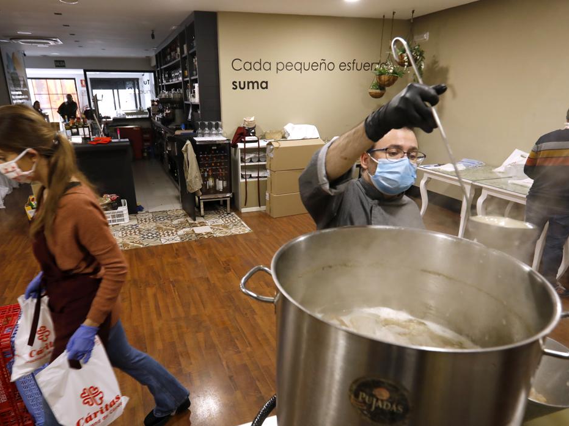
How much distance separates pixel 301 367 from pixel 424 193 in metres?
4.23

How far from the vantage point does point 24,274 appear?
3.27 m

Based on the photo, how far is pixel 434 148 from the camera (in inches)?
213

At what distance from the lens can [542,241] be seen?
3.22m

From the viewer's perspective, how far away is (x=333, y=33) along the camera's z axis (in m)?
5.15

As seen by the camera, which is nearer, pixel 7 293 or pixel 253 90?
pixel 7 293

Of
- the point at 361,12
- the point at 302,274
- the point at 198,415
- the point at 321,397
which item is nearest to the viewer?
the point at 321,397

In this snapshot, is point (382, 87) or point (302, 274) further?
point (382, 87)

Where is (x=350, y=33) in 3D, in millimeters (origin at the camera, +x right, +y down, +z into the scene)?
(957, -2603, 5224)

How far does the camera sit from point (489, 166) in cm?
437

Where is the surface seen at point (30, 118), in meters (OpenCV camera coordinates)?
(-0.86, -0.32, 1.22)

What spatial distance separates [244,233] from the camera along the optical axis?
14.0 ft

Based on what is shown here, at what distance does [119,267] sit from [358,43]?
202 inches

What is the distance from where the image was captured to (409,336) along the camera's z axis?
0.80 m

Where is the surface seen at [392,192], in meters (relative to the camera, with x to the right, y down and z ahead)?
(0.36, -0.07, 1.21)

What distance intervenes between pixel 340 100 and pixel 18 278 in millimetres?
4600

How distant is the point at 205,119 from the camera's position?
5.02 metres

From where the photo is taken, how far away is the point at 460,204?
509cm

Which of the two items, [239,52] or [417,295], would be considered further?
[239,52]

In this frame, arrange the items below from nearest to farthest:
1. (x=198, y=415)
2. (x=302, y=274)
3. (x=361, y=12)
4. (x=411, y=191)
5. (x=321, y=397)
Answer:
(x=321, y=397)
(x=302, y=274)
(x=198, y=415)
(x=361, y=12)
(x=411, y=191)

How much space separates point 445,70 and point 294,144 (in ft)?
7.93

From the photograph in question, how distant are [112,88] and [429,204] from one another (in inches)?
427

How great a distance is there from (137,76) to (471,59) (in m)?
10.7
